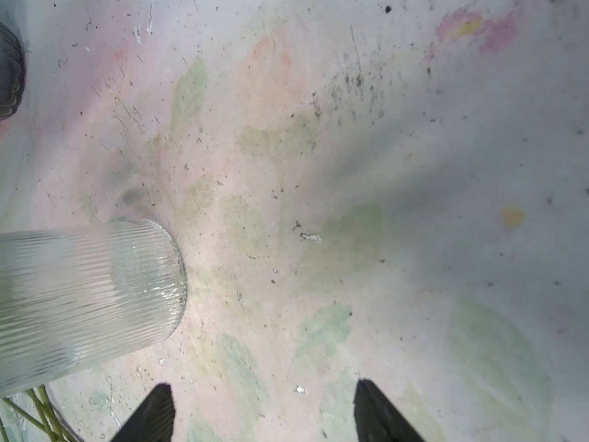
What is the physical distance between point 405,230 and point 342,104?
6.4 centimetres

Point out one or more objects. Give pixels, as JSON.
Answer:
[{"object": "clear ribbed vase", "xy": [5, 299]}]

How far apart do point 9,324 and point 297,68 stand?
185 mm

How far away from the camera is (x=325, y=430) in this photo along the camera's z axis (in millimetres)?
158

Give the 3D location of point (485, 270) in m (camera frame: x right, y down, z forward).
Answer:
(0.075, 0.018, 0.129)

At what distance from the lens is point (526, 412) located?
12.5cm

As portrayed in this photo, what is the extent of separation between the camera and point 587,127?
0.385 ft

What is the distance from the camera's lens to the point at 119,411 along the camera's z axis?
0.766 ft

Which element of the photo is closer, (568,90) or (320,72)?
(568,90)

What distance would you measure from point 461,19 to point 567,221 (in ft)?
0.270

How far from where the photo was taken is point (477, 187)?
13.0 centimetres

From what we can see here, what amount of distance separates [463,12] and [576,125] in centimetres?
5.8

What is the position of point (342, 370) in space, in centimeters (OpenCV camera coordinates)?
(2.3, 7.0, 15.3)

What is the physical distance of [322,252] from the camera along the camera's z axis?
0.157 meters

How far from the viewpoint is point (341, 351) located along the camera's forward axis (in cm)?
15.3

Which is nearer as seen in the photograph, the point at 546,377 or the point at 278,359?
the point at 546,377

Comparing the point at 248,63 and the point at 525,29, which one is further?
the point at 248,63

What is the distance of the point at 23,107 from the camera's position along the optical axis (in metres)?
0.299
